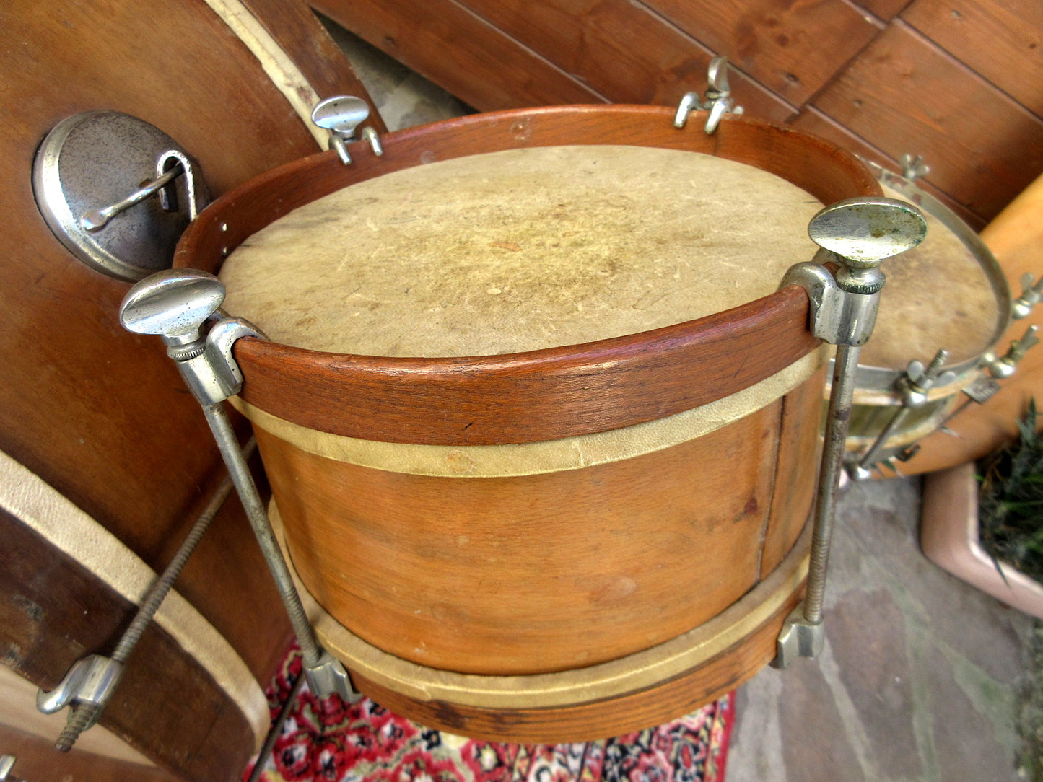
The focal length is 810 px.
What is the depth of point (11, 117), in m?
0.53
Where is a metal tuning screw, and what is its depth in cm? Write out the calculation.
Location: (845, 330)
Edge pixels: (799, 656), (866, 197)
Span in the image = √((866 − 799)² + (656 − 197)²) = 464 px
Real span ≈ 25.0 cm
Distance = focal length × real span / span in the image = 810 × 25.0 / 464 = 43.6 cm
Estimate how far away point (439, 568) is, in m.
0.50
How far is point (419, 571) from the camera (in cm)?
50.4
